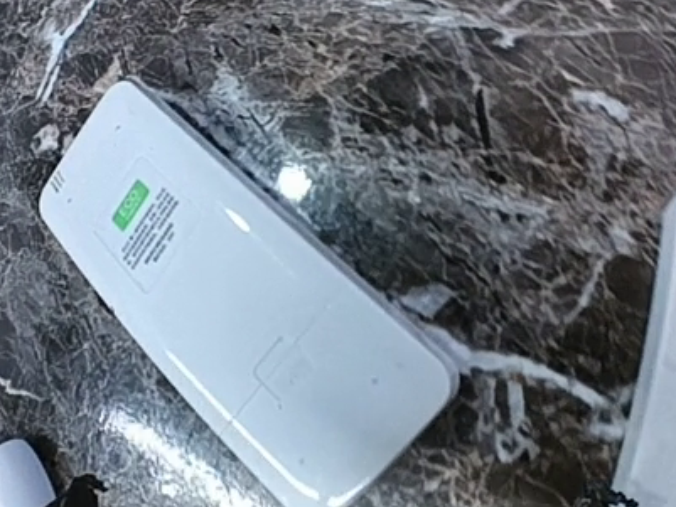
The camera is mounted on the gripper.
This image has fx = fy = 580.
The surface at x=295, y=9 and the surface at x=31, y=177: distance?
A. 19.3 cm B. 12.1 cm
B.

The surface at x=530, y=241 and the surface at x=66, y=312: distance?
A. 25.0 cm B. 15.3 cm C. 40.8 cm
B.

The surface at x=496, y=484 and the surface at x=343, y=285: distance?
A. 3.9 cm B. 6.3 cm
B.

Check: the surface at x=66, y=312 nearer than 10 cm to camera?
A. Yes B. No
B.

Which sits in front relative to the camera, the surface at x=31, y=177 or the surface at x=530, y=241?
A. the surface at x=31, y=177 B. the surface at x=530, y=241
B.

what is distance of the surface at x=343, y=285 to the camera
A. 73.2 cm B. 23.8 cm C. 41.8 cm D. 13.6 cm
D.

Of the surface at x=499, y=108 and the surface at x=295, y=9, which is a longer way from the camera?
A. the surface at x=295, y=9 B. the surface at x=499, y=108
A.

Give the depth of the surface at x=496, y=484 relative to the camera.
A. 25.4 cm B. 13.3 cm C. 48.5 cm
B.

